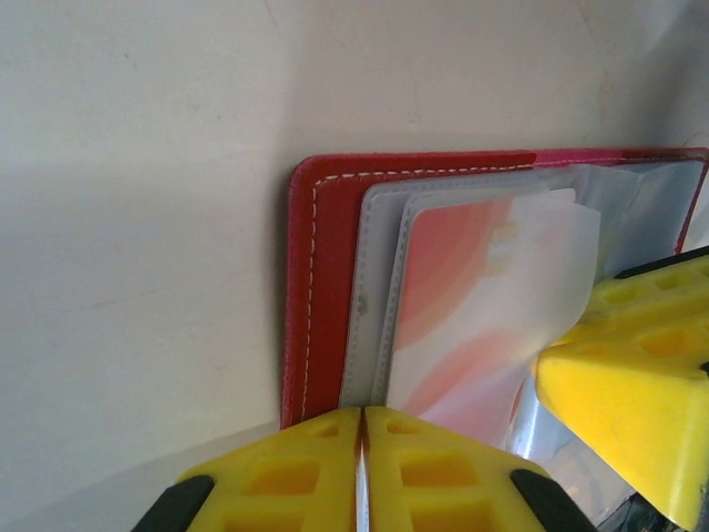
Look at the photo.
Judging from the image, how far is the surface at [153, 318] from the surface at [316, 279]? 1.0 inches or so.
How far back from the surface at [153, 318] is the surface at [484, 145] along the optical axis? Around 1.0 inches deeper.
Distance from camera to the surface at [595, 403] minus distance to the surface at [44, 444]: what is it? Estimated 1.4 inches.
Can you tell if the surface at [225, 386] is more than 1 inch away from the camera? Return a boolean. true
What is the Euclidean distance between the surface at [484, 145] and the surface at [44, 444]? Approximately 3.7 inches.
Looking at this photo, what's the depth of the surface at [316, 279]? Close to 2.9 inches.
What distance is the surface at [320, 311] from the camera at? Close to 3.0 inches.
